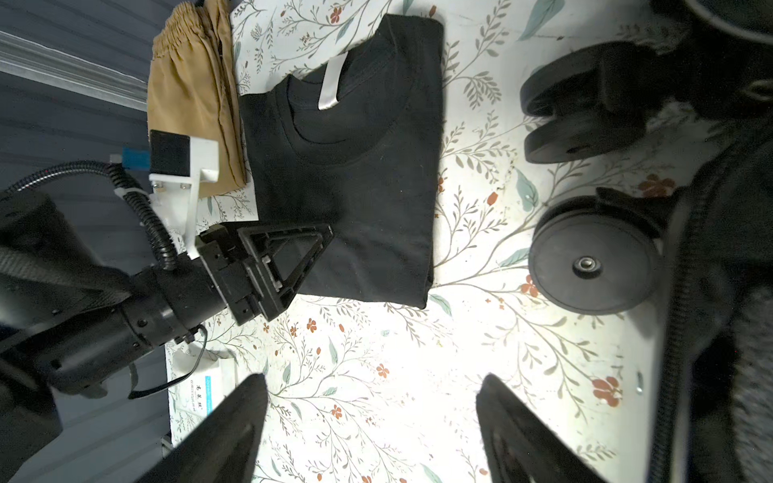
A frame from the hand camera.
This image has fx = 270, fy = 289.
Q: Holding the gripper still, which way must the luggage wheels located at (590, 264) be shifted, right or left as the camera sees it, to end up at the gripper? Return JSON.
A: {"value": "left"}
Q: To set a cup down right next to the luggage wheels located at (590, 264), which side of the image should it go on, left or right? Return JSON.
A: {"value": "right"}
